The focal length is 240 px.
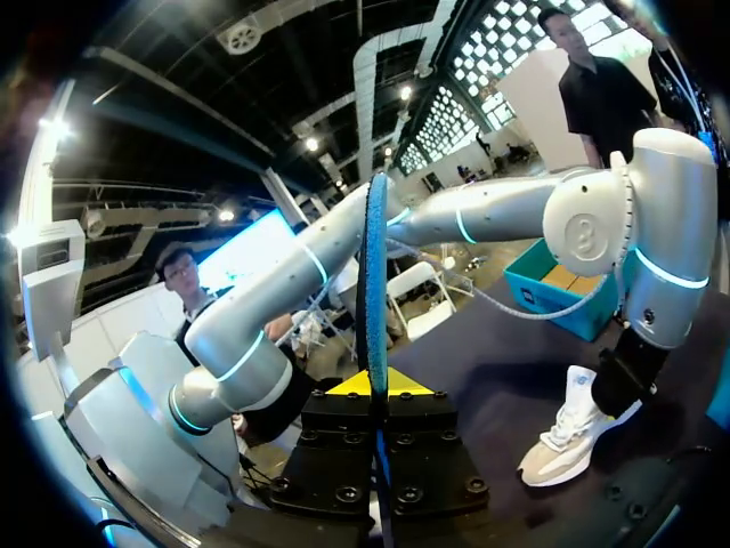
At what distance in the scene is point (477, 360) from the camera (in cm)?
66.8

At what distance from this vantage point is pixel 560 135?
11.286ft

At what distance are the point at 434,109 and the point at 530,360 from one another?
8.45 meters

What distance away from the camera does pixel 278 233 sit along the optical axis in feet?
5.88

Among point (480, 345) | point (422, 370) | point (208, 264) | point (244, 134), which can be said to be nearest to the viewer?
point (480, 345)

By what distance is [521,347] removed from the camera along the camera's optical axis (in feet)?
1.92

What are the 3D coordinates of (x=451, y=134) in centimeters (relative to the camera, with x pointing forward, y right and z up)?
(659.5, 229.0, 480.5)

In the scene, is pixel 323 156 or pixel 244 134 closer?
pixel 244 134

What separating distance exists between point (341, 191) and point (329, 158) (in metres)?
1.26

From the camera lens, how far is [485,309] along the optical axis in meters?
0.86

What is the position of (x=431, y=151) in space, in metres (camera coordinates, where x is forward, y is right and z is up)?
(6.961, 1.656, 4.247)

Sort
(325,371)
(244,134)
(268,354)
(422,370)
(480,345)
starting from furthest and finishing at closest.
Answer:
1. (244,134)
2. (325,371)
3. (422,370)
4. (480,345)
5. (268,354)

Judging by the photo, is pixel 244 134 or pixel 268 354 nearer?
pixel 268 354

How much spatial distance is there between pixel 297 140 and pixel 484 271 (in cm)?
598.3

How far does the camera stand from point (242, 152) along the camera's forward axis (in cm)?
458.2

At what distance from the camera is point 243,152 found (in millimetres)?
4623

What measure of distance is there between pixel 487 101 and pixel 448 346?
24.639 feet

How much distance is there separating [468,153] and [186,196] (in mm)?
8245

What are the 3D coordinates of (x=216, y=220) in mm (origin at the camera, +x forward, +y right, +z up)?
(5199, -4428, 1603)

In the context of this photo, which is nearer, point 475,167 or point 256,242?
point 256,242

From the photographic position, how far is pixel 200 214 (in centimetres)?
479.8

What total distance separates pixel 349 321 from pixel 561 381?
258.4 cm

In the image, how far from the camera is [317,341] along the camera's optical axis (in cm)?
411.9
